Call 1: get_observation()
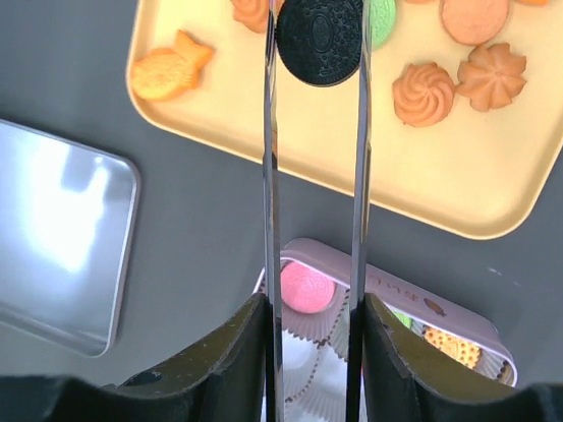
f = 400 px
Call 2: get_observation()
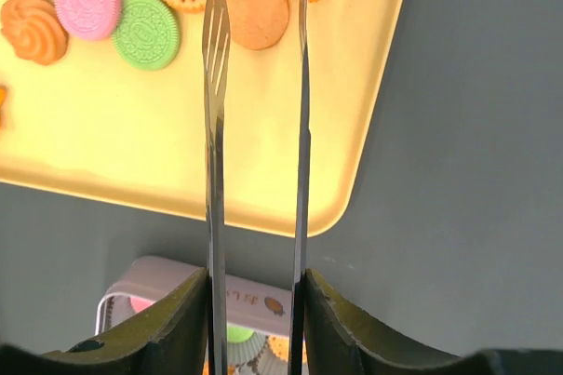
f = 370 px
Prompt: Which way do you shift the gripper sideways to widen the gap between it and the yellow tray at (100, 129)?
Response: right

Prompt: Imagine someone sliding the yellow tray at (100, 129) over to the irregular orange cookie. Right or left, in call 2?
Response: right

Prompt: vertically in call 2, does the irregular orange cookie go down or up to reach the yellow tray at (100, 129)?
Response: down

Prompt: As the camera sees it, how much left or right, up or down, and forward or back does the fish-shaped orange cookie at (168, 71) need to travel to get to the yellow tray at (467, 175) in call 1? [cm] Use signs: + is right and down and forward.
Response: 21.3, 7.5, 0.0

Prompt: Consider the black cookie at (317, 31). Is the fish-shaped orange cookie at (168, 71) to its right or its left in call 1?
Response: left

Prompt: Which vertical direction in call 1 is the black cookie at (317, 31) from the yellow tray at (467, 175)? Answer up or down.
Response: up

